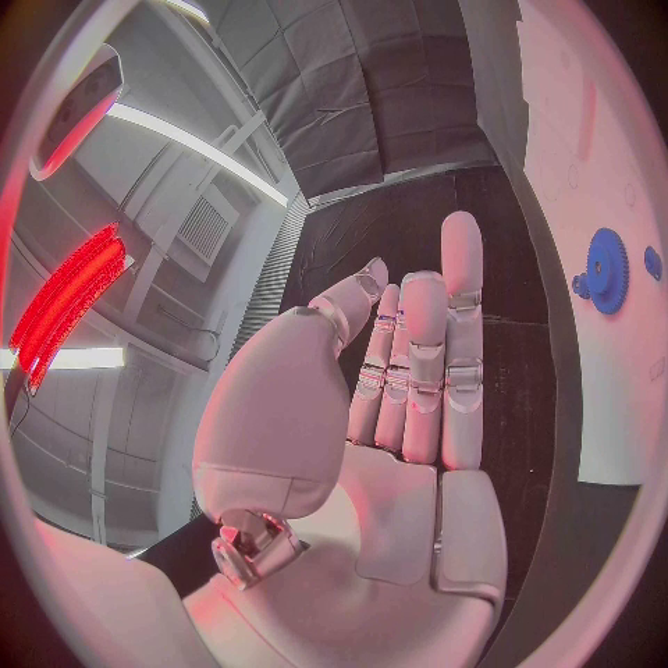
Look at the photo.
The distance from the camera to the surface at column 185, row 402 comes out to 1.196 meters.
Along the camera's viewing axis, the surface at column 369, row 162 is 0.969 meters out.
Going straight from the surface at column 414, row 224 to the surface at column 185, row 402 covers 1.867 meters.
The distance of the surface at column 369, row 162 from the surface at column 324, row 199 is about 0.428 meters.
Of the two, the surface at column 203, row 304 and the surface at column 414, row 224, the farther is the surface at column 203, row 304.
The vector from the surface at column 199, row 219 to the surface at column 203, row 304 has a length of 0.644 meters.
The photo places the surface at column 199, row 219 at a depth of 1.341 meters.
